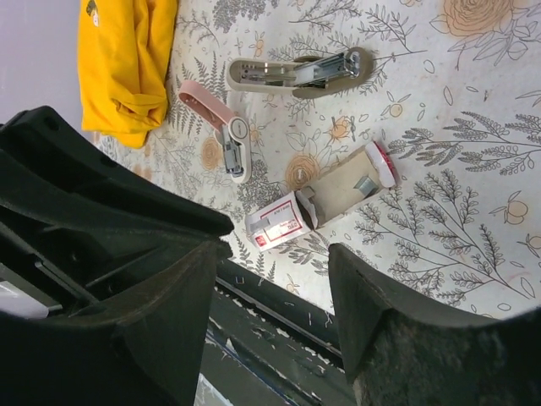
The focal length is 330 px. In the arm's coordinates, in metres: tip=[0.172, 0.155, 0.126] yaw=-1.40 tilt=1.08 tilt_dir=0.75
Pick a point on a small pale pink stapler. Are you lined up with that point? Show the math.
Small pale pink stapler: pixel (232, 133)
Spot straight below the gripper: (398, 227)
Error right in the picture ~ -0.161 m
Error up in the picture ~ 0.085 m
Picture right, in the arm's axes = (cos(yaw), sin(yaw)) = (cos(-1.40), sin(-1.40)) = (0.170, -0.985)
Picture up, in the arm's axes = (-sin(yaw), cos(yaw)) = (0.985, 0.170)
Move = error right * picture right + error up * picture up = -0.161 * (0.170, -0.985) + 0.085 * (0.985, 0.170) = (0.056, 0.173) m
Goal = tip + move = (0.172, 0.155) + (0.056, 0.173) = (0.228, 0.328) m
Length of the move = sqrt(0.056**2 + 0.173**2) = 0.182 m
Lined up (within 0.02 m)? 0.182 >= 0.02, so no
